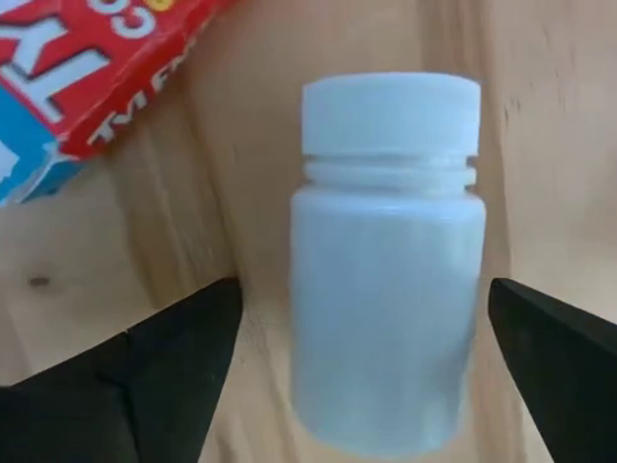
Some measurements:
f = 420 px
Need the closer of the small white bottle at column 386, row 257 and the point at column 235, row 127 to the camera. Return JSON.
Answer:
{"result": "small white bottle at column 386, row 257"}
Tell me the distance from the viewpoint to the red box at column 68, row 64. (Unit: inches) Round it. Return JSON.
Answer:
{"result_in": 3}
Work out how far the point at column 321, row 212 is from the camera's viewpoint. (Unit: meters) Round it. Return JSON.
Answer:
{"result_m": 0.08}
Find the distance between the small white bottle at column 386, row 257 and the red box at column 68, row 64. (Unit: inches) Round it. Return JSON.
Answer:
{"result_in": 3}
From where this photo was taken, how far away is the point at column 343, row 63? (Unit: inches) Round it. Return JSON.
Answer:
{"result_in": 4}
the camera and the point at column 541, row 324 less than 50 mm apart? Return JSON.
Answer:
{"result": false}
